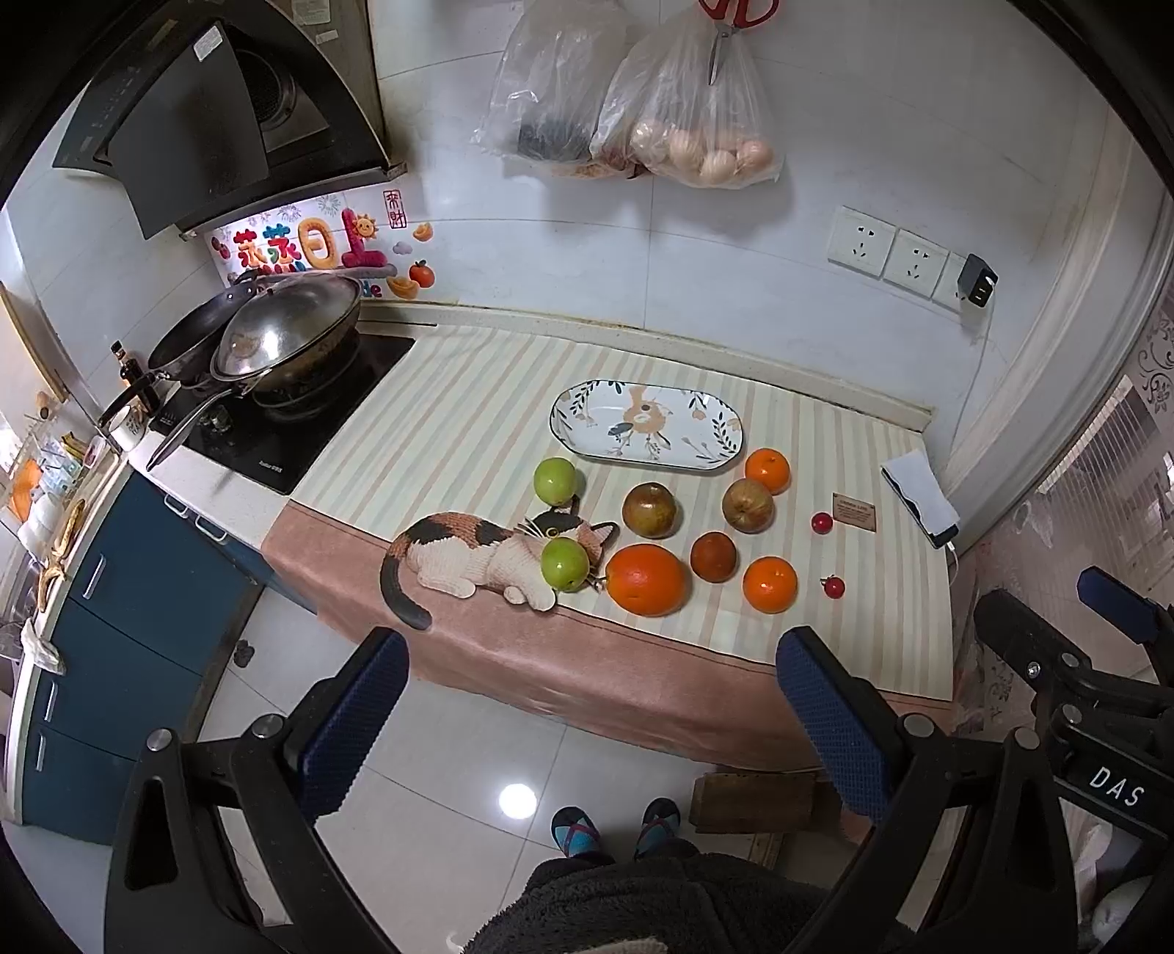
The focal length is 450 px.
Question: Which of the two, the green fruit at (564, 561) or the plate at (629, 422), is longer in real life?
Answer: the plate

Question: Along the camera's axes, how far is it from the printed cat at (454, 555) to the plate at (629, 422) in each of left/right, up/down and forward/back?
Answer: 9.0 inches right / 7.2 inches up / 4.7 inches forward

